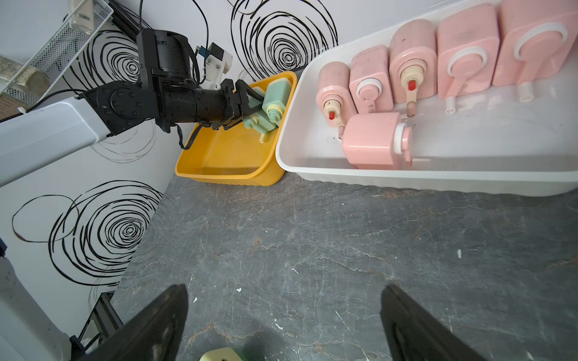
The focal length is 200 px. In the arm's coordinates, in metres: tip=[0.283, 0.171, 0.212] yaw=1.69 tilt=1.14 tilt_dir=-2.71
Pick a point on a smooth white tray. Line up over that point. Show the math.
Smooth white tray: pixel (502, 147)
Where the gripper would land: (380, 311)
Error right in the image: about 0.173 m
Error up in the image: about 0.150 m
Image right, in the arm's axes = (cos(yaw), sin(yaw)) = (cos(1.69), sin(1.69)) = (-0.119, 0.993)
Image up, in the arm's axes = (-sin(yaw), cos(yaw)) = (-0.993, -0.119)
Move = error right * image right + error up * image up = 0.173 * (-0.119, 0.993) + 0.150 * (-0.993, -0.119) = (-0.170, 0.154) m
Target = tip + move = (0.283, 0.171) + (-0.170, 0.154) = (0.113, 0.325) m
Distance to move = sqrt((-0.170)^2 + 0.154^2) = 0.229 m
Lined up already (within 0.02 m)? 0.229 >= 0.02, so no
